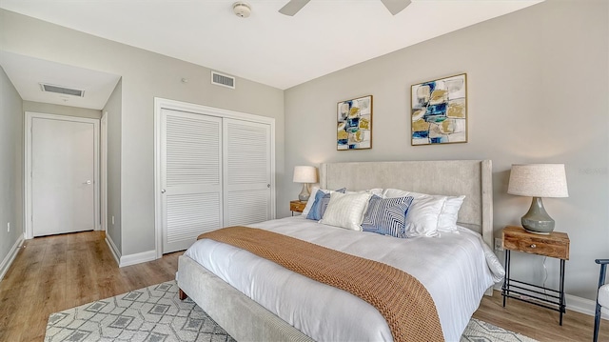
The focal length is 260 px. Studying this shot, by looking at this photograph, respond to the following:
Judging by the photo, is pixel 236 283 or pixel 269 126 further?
pixel 269 126

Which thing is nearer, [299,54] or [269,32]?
[269,32]

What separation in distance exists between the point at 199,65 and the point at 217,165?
148 centimetres

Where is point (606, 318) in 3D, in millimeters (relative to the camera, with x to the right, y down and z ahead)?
(2399, 1171, 2076)

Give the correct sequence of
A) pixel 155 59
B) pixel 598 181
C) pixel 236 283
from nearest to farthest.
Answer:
pixel 236 283
pixel 598 181
pixel 155 59

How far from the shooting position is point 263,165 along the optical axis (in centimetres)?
469

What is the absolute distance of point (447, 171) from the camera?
8.94 ft

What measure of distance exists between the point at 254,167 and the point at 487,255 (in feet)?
11.3

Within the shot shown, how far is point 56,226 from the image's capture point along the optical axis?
184 inches

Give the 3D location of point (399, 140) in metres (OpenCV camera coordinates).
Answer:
(1.19, -0.38, 3.28)

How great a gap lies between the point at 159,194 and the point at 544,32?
4495mm

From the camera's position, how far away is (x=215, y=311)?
1.84 meters

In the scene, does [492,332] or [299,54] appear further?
[299,54]

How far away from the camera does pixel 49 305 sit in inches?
90.4

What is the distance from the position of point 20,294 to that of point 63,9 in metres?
2.73

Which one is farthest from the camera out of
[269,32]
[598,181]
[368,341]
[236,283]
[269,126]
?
[269,126]

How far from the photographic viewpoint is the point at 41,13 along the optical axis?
100 inches

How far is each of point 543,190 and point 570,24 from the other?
1.45 m

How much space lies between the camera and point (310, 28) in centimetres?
278

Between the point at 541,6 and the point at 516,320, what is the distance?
2.69 m

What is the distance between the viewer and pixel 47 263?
10.8 feet

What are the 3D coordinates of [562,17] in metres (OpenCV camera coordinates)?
(2.22, -1.31, 2.24)

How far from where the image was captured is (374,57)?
3.48m
